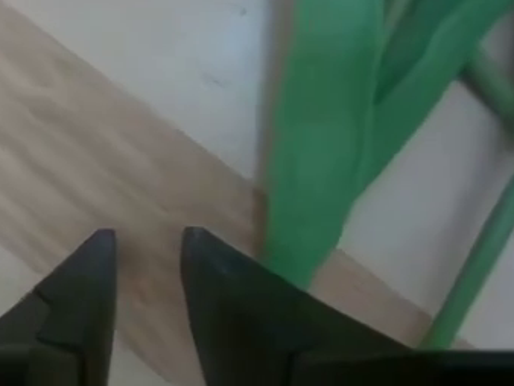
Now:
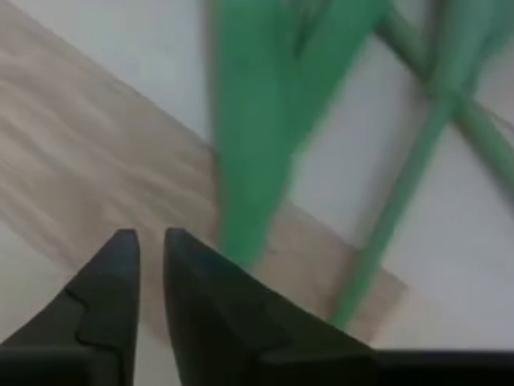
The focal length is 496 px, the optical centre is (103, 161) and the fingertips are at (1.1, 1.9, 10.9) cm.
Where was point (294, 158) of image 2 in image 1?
[356, 205]
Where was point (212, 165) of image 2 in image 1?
[257, 210]
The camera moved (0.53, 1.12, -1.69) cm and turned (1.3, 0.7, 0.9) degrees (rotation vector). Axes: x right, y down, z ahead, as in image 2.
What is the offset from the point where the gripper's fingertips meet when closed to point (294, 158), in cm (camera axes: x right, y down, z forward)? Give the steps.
In image 1: (356, 205)
Lens distortion: small
Without the rotation = (356, 205) rotated by (-1.3, -0.7, -0.9) degrees = (350, 212)
Parallax in x = 350 − 294 = 56 px
Pixels from centre = 350 − 103 = 247 px
Depth = (focal length × move right − pixels from centre × move ahead) / parallax = (496 × 0.53 − 247 × (-1.69)) / 56 = (262.88 − (-417.43)) / 56 = 680.31 / 56 = 12.1 cm
Right of the camera = (x − centre x) × depth / focal length = (294 − 103) × 12.1 / 496 = 4.7 cm
Down from the camera = (y − centre y) × depth / focal length = (158 − 161) × 12.1 / 496 = -0.1 cm
From the fingertips = (right, down, depth) − fingertips = (4.7, -0.1, 12.1) − (1.1, 1.9, 10.9) = (3.6, -2.0, 1.2) cm
Between the fingers? no
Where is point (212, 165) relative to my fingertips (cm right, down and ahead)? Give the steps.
In image 1: (257, 210)
Lens distortion: small
Without the rotation = (257, 210) rotated by (-1.3, -0.7, -0.9) degrees = (252, 219)
Parallax in y = 219 − 165 = 54 px
Pixels from centre = 219 − 161 = 58 px
Depth = (focal length × move down − pixels from centre × move ahead) / parallax = (496 × 1.12 − 58 × (-1.69)) / 54 = (555.52 − (-98.02)) / 54 = 653.54 / 54 = 12.1 cm
Right of the camera = (x − centre x) × depth / focal length = (212 − 103) × 12.1 / 496 = 2.7 cm
Down from the camera = (y − centre y) × depth / focal length = (165 − 161) × 12.1 / 496 = 0.1 cm
From the fingertips = (right, down, depth) − fingertips = (2.7, 0.1, 12.1) − (1.1, 1.9, 10.9) = (1.6, -1.8, 1.2) cm
Between the fingers? no
